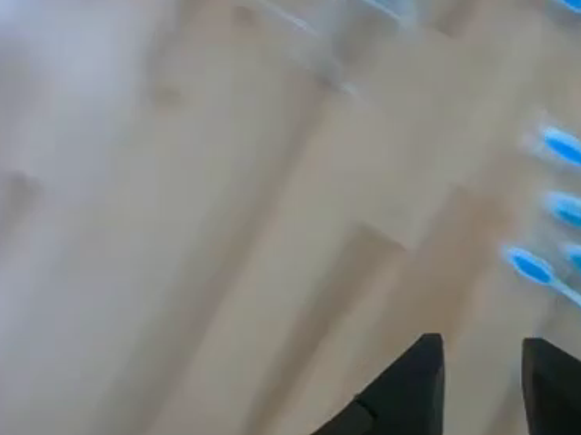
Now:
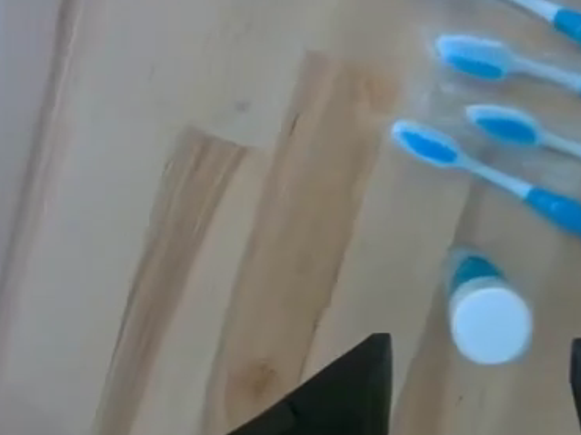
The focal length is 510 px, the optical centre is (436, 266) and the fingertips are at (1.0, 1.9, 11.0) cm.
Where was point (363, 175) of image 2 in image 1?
[477, 279]
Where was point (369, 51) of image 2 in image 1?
[497, 191]
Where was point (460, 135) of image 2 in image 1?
[556, 264]
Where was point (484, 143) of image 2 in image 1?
[572, 272]
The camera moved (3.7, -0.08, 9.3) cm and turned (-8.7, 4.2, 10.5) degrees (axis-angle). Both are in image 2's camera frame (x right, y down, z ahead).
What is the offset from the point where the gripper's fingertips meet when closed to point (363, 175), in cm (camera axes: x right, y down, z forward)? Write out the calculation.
In image 1: (477, 279)
Lens distortion: small
With the camera's turn undone = (477, 279) rotated by (8.7, -4.2, -10.5) degrees = (434, 197)
Disparity in x = 434 - 363 = 71 px
Pixels from centre = 434 - 436 = -2 px
Depth = (focal length × move right - pixels from centre × move ahead) / disparity = (510 × 3.7 - (-2) × 9.3) / 71 = (1887 - (-18.6)) / 71 = 1905.6 / 71 = 26.8 cm
Right of the camera = (x - centre x) × depth / focal length = (363 - 436) × 26.8 / 510 = -3.8 cm
Down from the camera = (y - centre y) × depth / focal length = (175 - 266) × 26.8 / 510 = -4.8 cm
Offset = (right, down, depth) - fingertips = (-3.8, -4.8, 26.8) - (1.0, 1.9, 11.0) = (-4.8, -6.7, 15.8) cm
Is that point where the fingertips would close? no
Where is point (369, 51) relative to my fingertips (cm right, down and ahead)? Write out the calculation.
In image 1: (497, 191)
Lens distortion: small
With the camera's turn undone = (497, 191) rotated by (8.7, -4.2, -10.5) degrees = (439, 104)
Disparity in x = 439 - 369 = 70 px
Pixels from centre = 439 - 436 = 3 px
Depth = (focal length × move right - pixels from centre × move ahead) / disparity = (510 × 3.7 - 3 × 9.3) / 70 = (1887 - 27.9) / 70 = 1859.1 / 70 = 26.6 cm
Right of the camera = (x - centre x) × depth / focal length = (369 - 436) × 26.6 / 510 = -3.5 cm
Down from the camera = (y - centre y) × depth / focal length = (51 - 266) × 26.6 / 510 = -11.2 cm
Offset = (right, down, depth) - fingertips = (-3.5, -11.2, 26.6) - (1.0, 1.9, 11.0) = (-4.5, -13.1, 15.6) cm
Is that point where the fingertips would close? no
